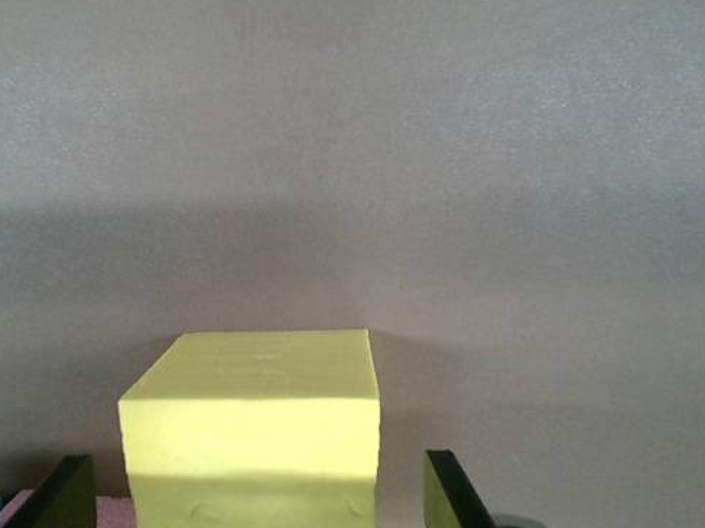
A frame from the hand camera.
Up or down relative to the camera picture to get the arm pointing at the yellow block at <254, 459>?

To aim directly at the yellow block at <254, 459>, the end effector must shift, in its own camera frame, up.

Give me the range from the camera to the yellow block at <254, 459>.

The scene depth at the yellow block at <254, 459> is 129 millimeters.

